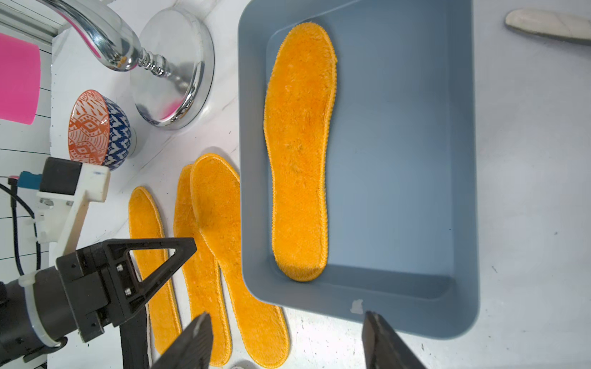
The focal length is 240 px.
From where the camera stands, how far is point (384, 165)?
214 millimetres

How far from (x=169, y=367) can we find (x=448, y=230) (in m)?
0.203

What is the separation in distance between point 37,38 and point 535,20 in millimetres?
849

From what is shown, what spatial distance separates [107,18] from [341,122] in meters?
0.265

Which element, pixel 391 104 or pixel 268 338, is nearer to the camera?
pixel 391 104

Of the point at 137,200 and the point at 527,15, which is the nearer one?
the point at 527,15

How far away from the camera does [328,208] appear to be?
0.235 meters

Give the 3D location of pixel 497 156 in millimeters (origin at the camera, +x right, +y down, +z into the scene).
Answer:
(149, -19, 182)

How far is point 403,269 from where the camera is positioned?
0.206 m

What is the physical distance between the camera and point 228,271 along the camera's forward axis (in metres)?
0.280

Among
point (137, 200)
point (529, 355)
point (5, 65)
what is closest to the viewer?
point (529, 355)

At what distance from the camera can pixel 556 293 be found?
0.167 meters

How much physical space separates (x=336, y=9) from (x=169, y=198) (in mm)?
303

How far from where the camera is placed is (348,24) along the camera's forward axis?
231mm

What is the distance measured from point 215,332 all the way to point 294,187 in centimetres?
20.3

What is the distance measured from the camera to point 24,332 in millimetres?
182

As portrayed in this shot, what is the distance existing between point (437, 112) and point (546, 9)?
87 millimetres

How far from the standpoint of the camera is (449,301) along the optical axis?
7.43 inches

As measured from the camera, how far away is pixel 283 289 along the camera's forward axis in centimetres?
23.3

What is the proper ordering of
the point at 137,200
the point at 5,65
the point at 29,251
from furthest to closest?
the point at 29,251, the point at 137,200, the point at 5,65

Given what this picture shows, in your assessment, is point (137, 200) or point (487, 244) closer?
point (487, 244)

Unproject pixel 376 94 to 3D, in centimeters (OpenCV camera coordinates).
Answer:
(7.2, -7.4, 21.9)

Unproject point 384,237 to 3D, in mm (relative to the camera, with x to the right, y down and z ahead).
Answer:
(78, 44, 212)
